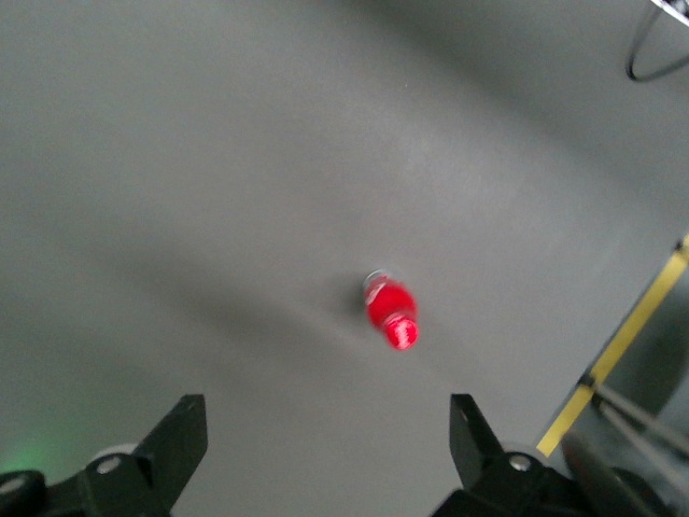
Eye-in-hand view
In this picture, how far from the camera is point (23, 22)? -> 47.7 cm
Let me know the depth of point (580, 330). -> 54.6 cm
Where along the depth axis is point (313, 301), counting from the camera? -> 52.6 cm
Depth reading at point (438, 316)? -> 53.4 cm
If I'm looking through this camera, how far away is point (545, 77)? -> 50.3 cm
